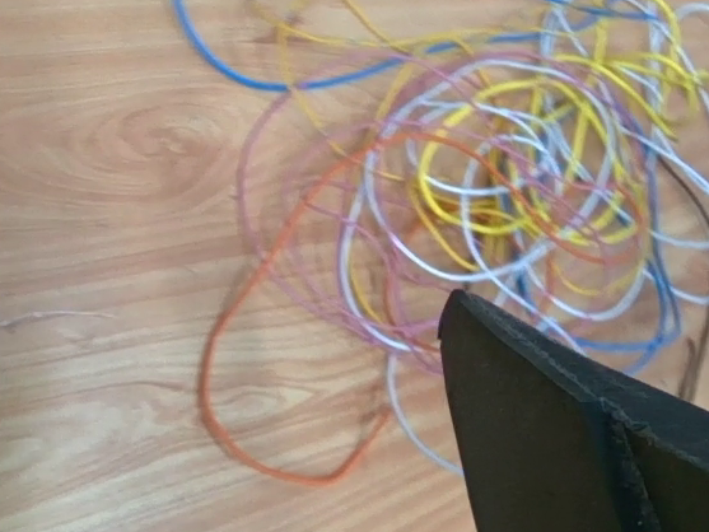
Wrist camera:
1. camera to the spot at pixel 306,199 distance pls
About 298 millimeters from the camera.
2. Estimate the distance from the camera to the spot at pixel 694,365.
The camera is 419 millimeters from the spot at pixel 694,365.
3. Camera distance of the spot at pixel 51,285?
Approximately 239 millimeters.
